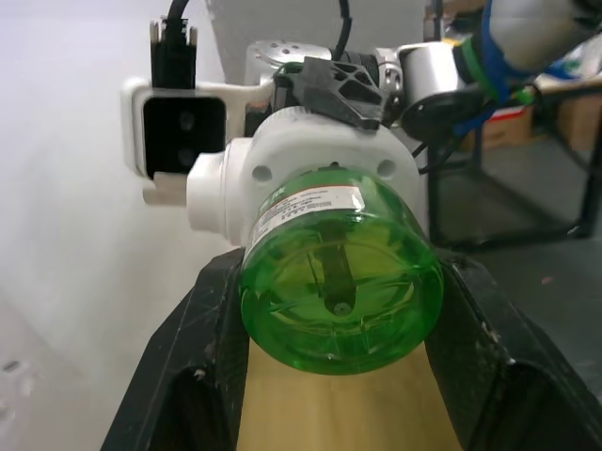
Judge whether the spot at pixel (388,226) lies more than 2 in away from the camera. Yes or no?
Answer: Yes.
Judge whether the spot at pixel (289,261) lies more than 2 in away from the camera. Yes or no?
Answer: Yes.
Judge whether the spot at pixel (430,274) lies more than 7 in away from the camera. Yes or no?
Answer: No.
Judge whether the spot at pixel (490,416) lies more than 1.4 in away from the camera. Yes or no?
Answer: Yes.
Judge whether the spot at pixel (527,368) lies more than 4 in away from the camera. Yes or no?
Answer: No.
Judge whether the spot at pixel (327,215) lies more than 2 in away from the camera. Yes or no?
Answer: Yes.
